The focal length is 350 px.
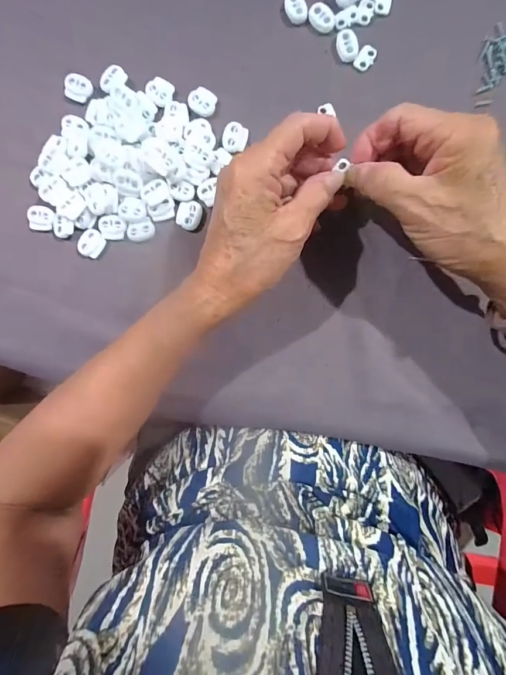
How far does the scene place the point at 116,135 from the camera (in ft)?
0.865

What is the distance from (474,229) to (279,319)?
0.139 metres

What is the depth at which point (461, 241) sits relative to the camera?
19.3cm

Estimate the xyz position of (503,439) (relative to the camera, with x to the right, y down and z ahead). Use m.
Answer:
(0.197, 0.080, 0.271)

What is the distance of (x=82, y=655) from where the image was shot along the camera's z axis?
157 millimetres

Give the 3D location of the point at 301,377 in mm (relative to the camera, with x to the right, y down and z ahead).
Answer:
(39, 33, 281)

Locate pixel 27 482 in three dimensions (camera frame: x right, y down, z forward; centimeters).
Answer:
(-15.0, 9.7, 23.0)

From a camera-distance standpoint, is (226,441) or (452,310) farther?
(226,441)

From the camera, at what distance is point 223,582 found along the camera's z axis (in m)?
0.182

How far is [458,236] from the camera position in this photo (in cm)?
19.3

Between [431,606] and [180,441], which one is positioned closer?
[431,606]

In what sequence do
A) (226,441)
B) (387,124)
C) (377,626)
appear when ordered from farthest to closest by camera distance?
(226,441), (387,124), (377,626)

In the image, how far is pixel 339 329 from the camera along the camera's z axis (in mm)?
274

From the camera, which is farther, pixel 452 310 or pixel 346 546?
pixel 452 310

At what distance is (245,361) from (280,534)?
12.2cm

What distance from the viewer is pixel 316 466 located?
0.882ft

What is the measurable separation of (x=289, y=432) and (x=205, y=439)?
0.263ft

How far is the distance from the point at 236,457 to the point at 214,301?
14.6cm

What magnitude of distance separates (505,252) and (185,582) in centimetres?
24.6

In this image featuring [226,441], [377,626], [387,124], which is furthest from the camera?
[226,441]

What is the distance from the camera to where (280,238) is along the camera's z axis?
204 mm

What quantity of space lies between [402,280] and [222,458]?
0.678 feet

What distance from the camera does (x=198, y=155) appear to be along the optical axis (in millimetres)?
263
